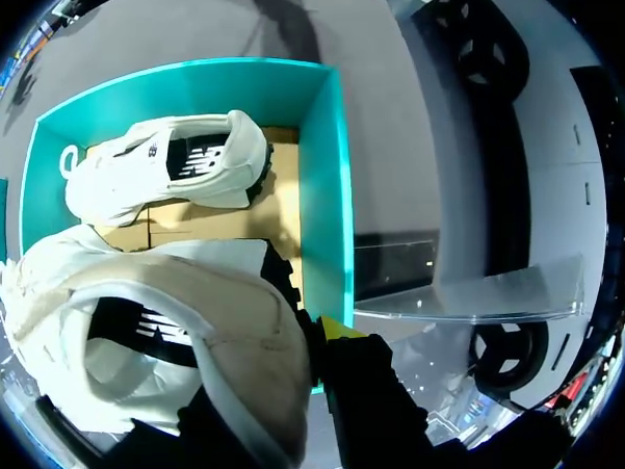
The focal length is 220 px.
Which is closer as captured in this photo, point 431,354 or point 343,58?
point 343,58

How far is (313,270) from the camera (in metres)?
0.244

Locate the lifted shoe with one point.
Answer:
(163,332)

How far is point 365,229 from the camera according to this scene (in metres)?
0.329

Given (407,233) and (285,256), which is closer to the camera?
(285,256)

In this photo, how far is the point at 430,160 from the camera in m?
0.367

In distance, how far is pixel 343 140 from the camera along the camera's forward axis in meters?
0.164

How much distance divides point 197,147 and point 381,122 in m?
0.293

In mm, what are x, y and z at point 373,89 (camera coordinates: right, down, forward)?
(112, -264, 328)

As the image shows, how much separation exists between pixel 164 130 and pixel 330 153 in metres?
0.157

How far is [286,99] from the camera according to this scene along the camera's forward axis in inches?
8.13

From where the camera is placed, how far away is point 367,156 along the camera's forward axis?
0.326 m

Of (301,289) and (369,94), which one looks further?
(369,94)

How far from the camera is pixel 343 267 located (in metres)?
0.167

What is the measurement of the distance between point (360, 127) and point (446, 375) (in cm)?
241.5

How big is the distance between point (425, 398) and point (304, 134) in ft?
8.093

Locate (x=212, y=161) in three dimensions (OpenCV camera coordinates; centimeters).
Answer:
(-10.8, -7.9, 21.3)

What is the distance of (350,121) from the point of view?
1.038 feet
